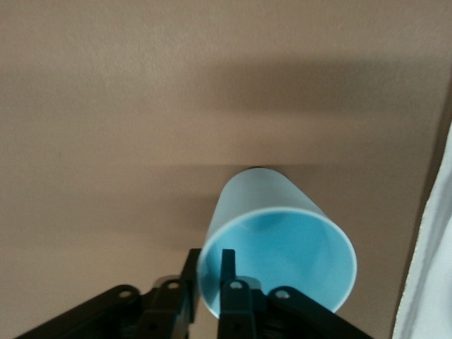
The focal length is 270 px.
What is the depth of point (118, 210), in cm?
21.3
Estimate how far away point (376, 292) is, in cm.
22.9
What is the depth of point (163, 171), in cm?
20.1
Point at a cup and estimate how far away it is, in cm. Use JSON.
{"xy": [284, 240], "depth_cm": 18.9}
